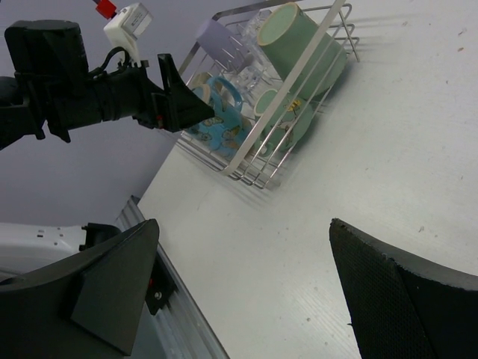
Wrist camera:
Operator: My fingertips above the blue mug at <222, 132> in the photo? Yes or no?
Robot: no
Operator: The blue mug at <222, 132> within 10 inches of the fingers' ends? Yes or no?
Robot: no
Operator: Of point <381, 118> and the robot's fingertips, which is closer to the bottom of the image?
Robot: the robot's fingertips
